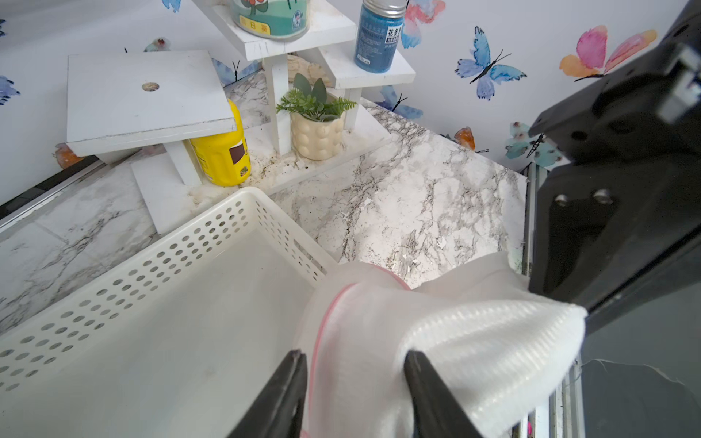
### Find the real distance, not the image one, between the spot at column 579, row 328 and the white perforated basket seen at column 213, row 228. (in meters) A rough figure will do.
Approximately 0.36 metres.

### Find the real distance, not the image one, between the spot at column 422, row 119 and the spot at column 462, row 193. (in meters) A rough figure will do.
Approximately 0.26 metres.

### Find the real distance, not the image one, between the spot at column 442, row 349 and the spot at column 450, row 27. (in meters) A rough figure will do.
Approximately 0.64 metres.

